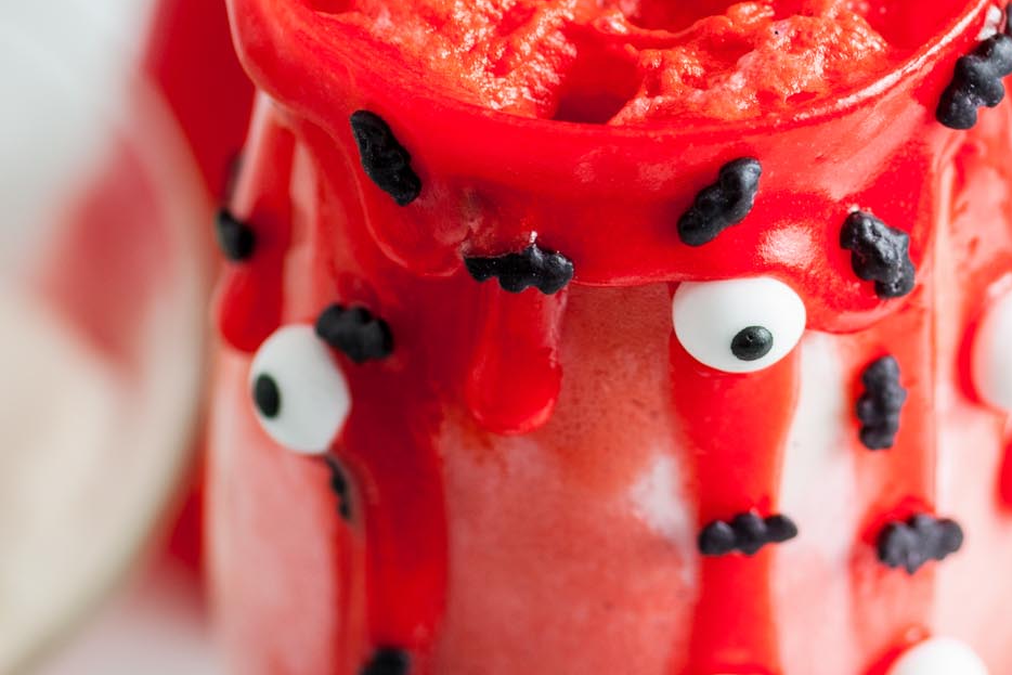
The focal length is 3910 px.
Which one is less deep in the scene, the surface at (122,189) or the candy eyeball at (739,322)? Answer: candy eyeball at (739,322)
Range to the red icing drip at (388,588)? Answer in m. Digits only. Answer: 0.389
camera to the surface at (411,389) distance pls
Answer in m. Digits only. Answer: 0.379
